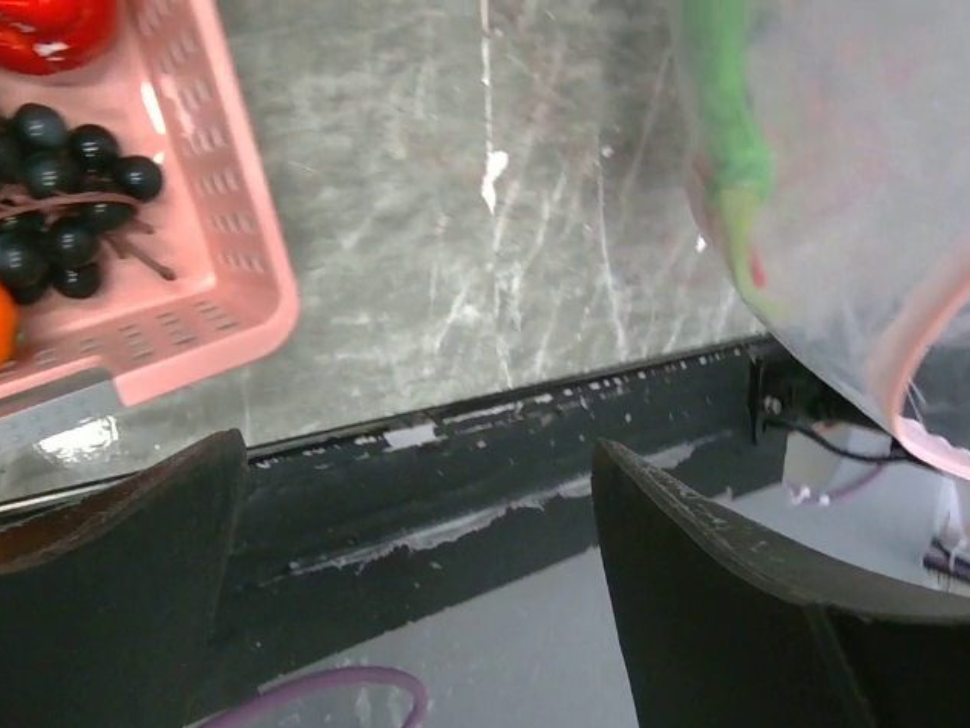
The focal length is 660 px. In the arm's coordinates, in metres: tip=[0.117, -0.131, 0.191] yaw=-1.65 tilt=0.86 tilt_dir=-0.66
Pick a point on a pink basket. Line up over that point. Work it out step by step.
Pink basket: at (161, 333)
Going straight down, the gripper lands at: (219, 341)
Gap right in the picture ~ -0.031 m
Gap up in the picture ~ 0.012 m
Picture right, in the arm's axes = (cos(yaw), sin(yaw)) = (cos(-1.65), sin(-1.65)) = (-0.079, -0.997)
Picture up, in the arm's axes = (-sin(yaw), cos(yaw)) = (0.997, -0.079)
Move = gap right * picture right + gap up * picture up = -0.031 * (-0.079, -0.997) + 0.012 * (0.997, -0.079) = (0.014, 0.030) m
New position = tip + move = (0.117, -0.131) + (0.014, 0.030) = (0.131, -0.101) m
Distance to move = sqrt(0.014**2 + 0.030**2) = 0.033 m
Already lined up (within 0.02 m)? 0.033 >= 0.02, so no
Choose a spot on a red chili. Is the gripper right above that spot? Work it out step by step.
Red chili: at (39, 37)
Going straight down, the gripper lands at: (219, 341)
Gap right in the picture ~ -0.061 m
Gap up in the picture ~ 0.111 m
Picture right, in the arm's axes = (cos(yaw), sin(yaw)) = (cos(-1.65), sin(-1.65)) = (-0.079, -0.997)
Picture up, in the arm's axes = (-sin(yaw), cos(yaw)) = (0.997, -0.079)
Move = gap right * picture right + gap up * picture up = -0.061 * (-0.079, -0.997) + 0.111 * (0.997, -0.079) = (0.115, 0.052) m
New position = tip + move = (0.117, -0.131) + (0.115, 0.052) = (0.232, -0.079) m
Distance to move = sqrt(0.115**2 + 0.052**2) = 0.126 m
Lined up (within 0.02 m)? 0.126 >= 0.02, so no
